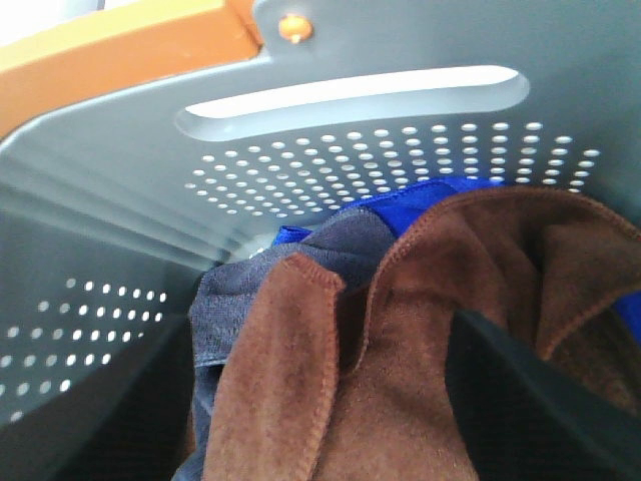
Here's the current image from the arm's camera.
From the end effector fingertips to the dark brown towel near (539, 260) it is 11.8 cm.
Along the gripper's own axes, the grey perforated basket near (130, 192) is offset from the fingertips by 8.1 cm left, 0.6 cm up and 10.8 cm forward.
